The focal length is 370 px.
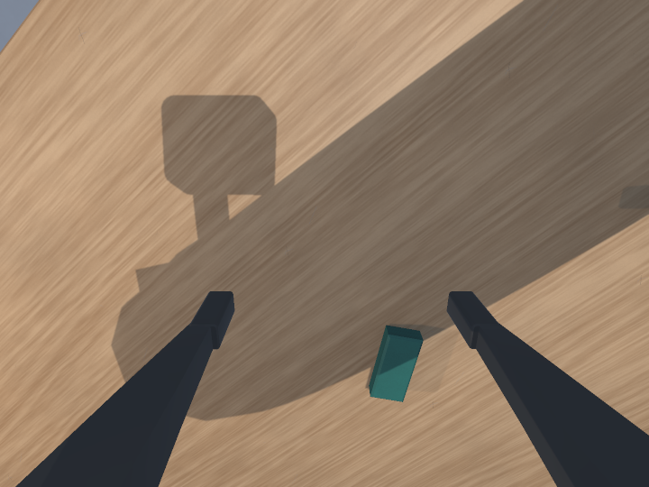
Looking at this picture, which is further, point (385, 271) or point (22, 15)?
point (22, 15)

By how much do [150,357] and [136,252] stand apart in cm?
7.8

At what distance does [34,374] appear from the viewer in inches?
10.21

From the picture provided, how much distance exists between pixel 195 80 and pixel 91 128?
0.210 ft

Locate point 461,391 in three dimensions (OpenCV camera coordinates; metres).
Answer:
(0.095, 0.103, 0.256)

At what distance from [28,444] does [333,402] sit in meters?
0.238

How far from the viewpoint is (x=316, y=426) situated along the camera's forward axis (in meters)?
0.270

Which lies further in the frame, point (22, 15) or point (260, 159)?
point (22, 15)

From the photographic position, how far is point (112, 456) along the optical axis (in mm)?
67

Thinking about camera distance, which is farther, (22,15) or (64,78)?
(22,15)

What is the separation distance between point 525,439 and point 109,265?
311mm

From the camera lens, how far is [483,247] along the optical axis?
0.219 metres

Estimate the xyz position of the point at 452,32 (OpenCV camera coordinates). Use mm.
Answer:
(62, -103, 180)

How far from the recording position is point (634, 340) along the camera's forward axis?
0.783 ft

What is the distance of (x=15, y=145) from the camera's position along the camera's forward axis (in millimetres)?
204

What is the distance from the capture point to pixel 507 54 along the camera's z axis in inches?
7.20

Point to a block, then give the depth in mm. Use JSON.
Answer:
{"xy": [395, 362], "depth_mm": 233}

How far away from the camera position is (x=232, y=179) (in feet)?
0.681
